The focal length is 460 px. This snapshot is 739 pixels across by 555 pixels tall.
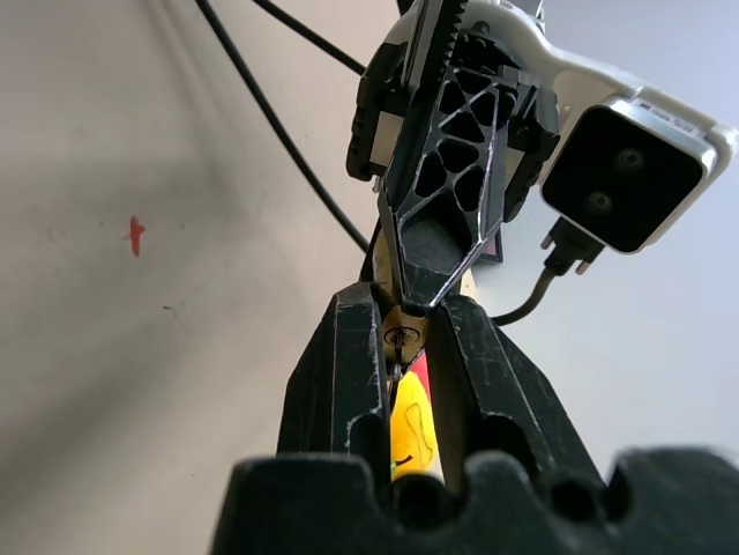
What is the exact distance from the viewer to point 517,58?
146mm

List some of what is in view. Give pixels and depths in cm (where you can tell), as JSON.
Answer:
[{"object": "key", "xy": [401, 340], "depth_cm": 9.2}, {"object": "yellow tag", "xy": [411, 422]}]

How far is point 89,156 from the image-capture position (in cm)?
17.3

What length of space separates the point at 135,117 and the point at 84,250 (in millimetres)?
66

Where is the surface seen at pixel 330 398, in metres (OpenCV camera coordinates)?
(-0.005, 0.017, 0.064)

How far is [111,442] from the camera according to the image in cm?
16.8

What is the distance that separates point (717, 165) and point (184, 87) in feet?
0.733

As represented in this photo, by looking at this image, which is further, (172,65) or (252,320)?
(252,320)

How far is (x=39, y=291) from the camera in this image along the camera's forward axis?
151mm

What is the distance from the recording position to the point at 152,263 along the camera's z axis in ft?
0.641

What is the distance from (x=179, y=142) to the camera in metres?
0.218

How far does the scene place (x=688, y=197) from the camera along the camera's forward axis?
0.142 meters

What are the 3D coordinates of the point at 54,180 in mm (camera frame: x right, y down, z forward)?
(-110, -33, 159)

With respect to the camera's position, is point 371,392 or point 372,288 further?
point 372,288

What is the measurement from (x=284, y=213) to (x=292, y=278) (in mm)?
42

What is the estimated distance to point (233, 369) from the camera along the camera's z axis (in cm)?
23.5

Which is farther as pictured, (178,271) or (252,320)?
(252,320)

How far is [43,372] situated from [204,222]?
0.335 feet
